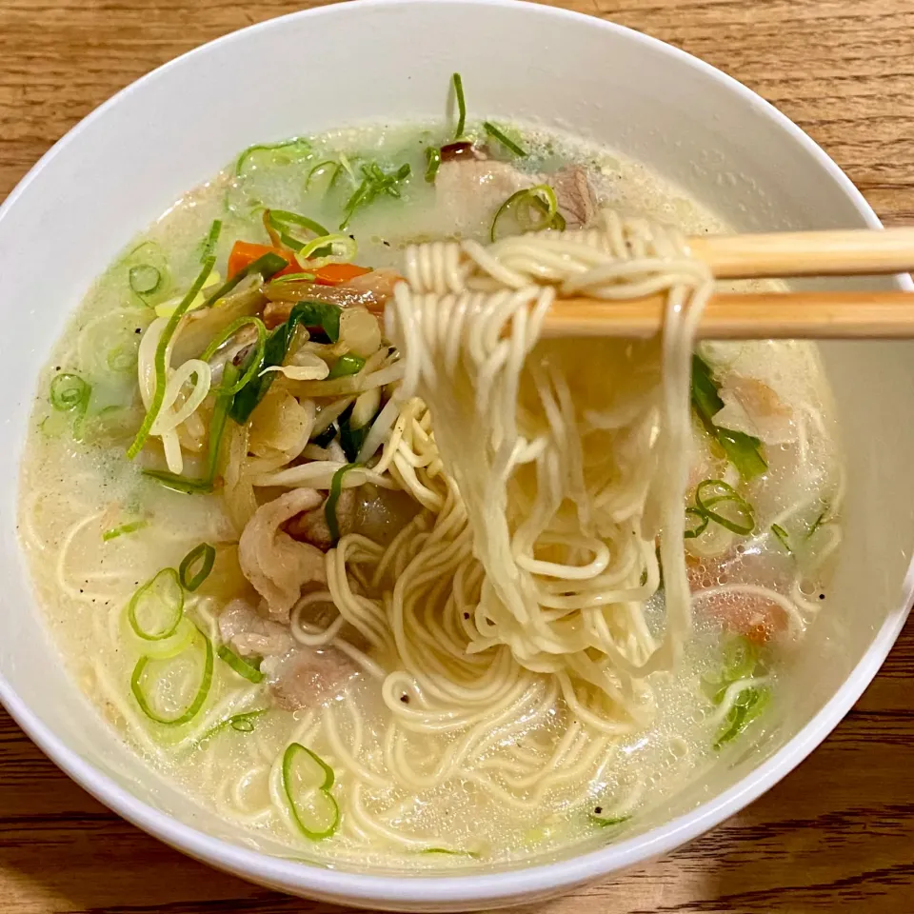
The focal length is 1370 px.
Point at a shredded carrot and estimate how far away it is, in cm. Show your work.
Location: (320, 273)
Edge pixels: (230, 254), (369, 271)
Span in the image = √((369 − 230)² + (271 − 254)²) = 140 px
Actual span ≈ 3.2 cm
Depth = focal length × actual span / span in the image = 1370 × 3.2 / 140 = 31.3 cm
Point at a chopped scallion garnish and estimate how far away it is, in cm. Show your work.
Location: (193, 703)
Edge pixels: (140, 705), (210, 670)
Span in the image = √((210 − 140)² + (705 − 670)²) = 78 px
Actual span ≈ 1.6 cm
Depth = focal length × actual span / span in the image = 1370 × 1.6 / 78 = 28.1 cm
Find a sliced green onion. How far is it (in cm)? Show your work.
Location: (161, 359)
Edge pixels: (130, 458), (210, 256)
Span in the image = √((210 − 130)² + (458 − 256)²) = 217 px
Actual span ≈ 4.6 cm
Depth = focal length × actual span / span in the image = 1370 × 4.6 / 217 = 29.0 cm
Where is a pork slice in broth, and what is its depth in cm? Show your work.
Location: (285, 658)
Edge pixels: (220, 614), (337, 693)
Span in the image = √((337 − 220)² + (693 − 614)²) = 141 px
Actual span ≈ 2.9 cm
Depth = focal length × actual span / span in the image = 1370 × 2.9 / 141 = 28.2 cm
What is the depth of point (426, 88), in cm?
34.3
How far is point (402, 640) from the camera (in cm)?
27.7
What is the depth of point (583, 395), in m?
0.237
